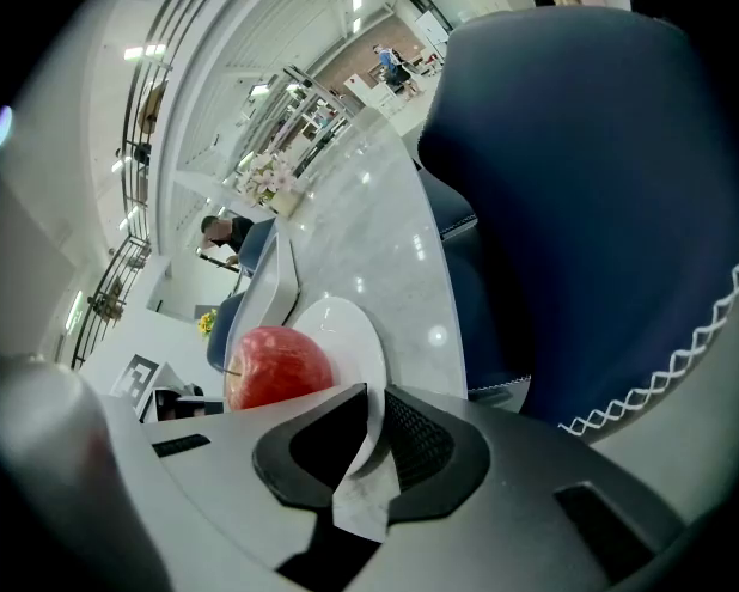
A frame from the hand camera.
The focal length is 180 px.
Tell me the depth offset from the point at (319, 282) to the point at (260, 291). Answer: 7.7 inches
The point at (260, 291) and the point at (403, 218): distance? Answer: 15.9 inches
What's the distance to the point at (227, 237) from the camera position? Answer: 54.6 inches
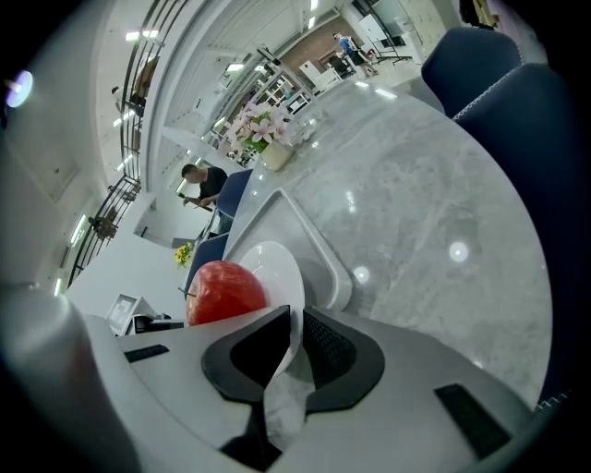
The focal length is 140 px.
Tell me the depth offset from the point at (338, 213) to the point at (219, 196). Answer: 20.0 inches
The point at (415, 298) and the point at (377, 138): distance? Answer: 9.6 inches
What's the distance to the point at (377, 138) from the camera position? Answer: 7.3 inches
